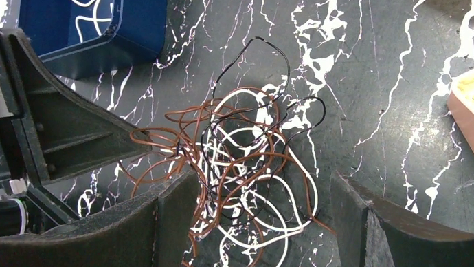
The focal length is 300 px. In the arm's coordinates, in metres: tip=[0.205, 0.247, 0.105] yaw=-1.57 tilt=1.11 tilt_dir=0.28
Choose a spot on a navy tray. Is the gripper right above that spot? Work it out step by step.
Navy tray: at (128, 45)
Where the gripper would land: (322, 181)
Error right in the picture ≈ -0.186 m
Error up in the picture ≈ 0.138 m
Picture right, in the arm's axes = (cos(yaw), sin(yaw)) = (cos(-1.57), sin(-1.57)) = (0.001, -1.000)
Picture up, in the arm's axes = (-sin(yaw), cos(yaw)) = (1.000, 0.001)
Move = error right × picture right + error up × picture up = -0.186 × (0.001, -1.000) + 0.138 × (1.000, 0.001) = (0.138, 0.186) m
New position = tip + move = (0.205, 0.247) + (0.138, 0.186) = (0.343, 0.433) m
Distance to move = √(0.138² + 0.186²) = 0.232 m
Lined up (within 0.02 m)? 0.232 ≥ 0.02, so no
